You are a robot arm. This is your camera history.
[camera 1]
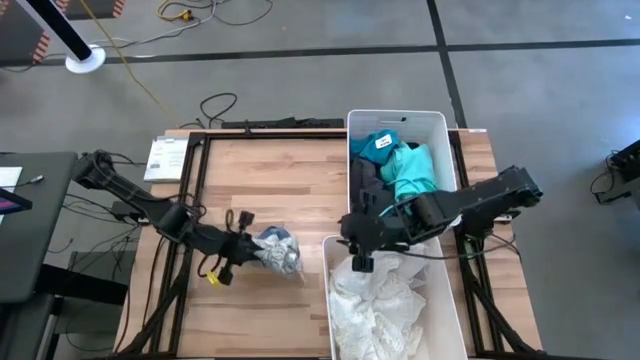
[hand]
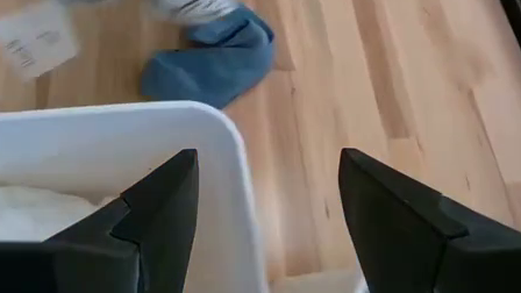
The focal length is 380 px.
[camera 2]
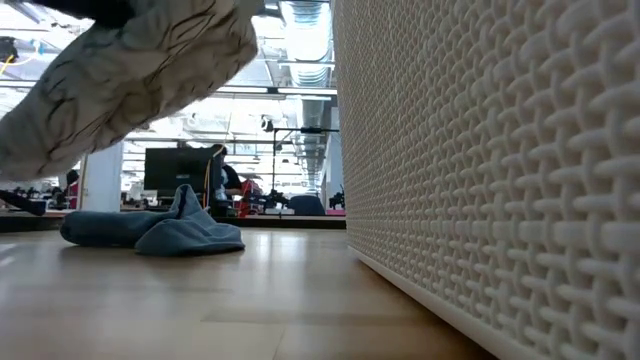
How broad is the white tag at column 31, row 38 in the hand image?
About 7.5 centimeters.
